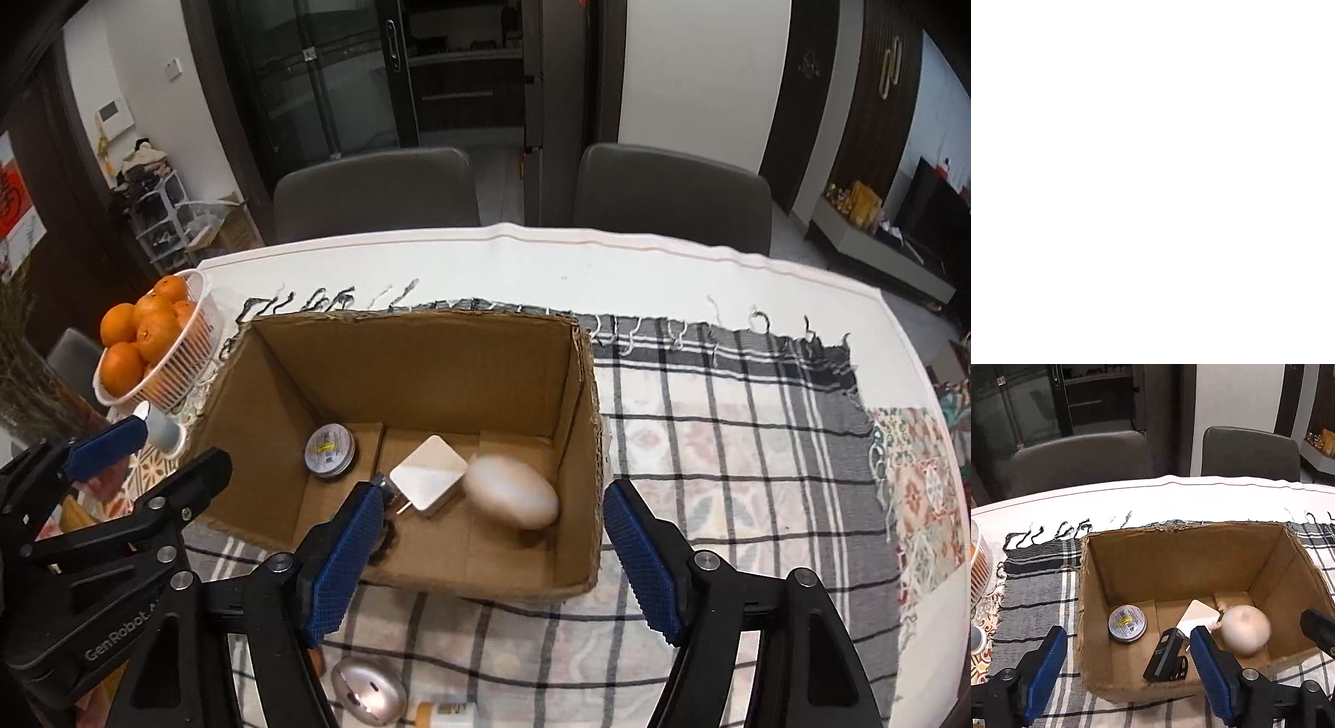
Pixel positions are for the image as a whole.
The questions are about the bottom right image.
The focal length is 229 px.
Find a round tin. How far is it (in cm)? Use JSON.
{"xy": [1128, 623], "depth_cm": 29.0}
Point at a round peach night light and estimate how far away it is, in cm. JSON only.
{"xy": [1244, 629], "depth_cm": 24.9}
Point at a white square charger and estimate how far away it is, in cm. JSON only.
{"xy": [1196, 616], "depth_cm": 29.0}
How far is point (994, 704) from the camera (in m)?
0.06
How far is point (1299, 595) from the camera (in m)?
0.20
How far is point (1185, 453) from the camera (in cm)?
127.2
